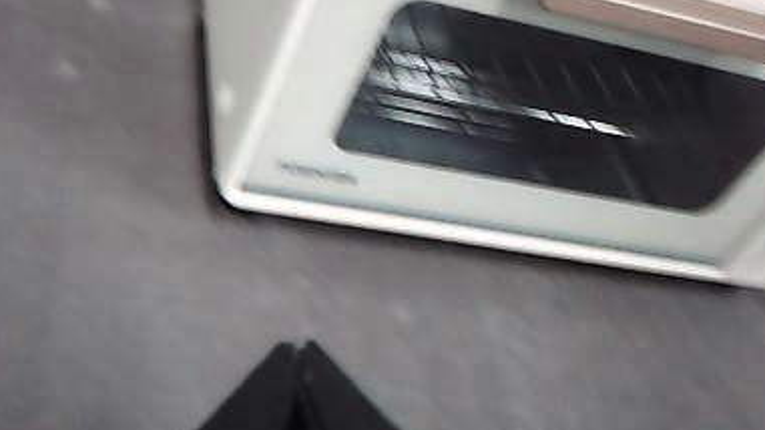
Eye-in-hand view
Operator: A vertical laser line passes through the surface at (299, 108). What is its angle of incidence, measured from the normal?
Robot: 87 degrees
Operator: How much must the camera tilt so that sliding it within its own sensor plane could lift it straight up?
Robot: 39 degrees
